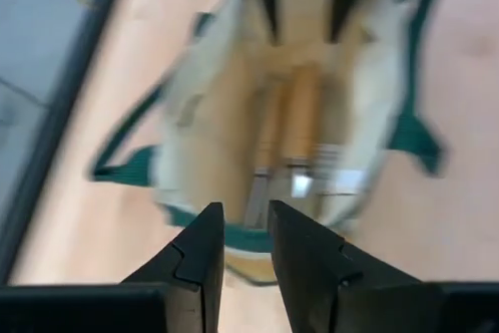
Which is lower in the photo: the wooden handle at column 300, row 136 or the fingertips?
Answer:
The fingertips.
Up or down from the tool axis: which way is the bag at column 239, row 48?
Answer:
Up.
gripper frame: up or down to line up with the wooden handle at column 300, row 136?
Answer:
Down.
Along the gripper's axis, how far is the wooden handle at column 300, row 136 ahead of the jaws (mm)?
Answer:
188mm.
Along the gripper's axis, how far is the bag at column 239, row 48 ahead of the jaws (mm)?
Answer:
155mm.
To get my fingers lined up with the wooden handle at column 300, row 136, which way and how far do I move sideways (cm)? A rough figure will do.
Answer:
Right by 7cm.
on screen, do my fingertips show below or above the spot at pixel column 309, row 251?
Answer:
Above.
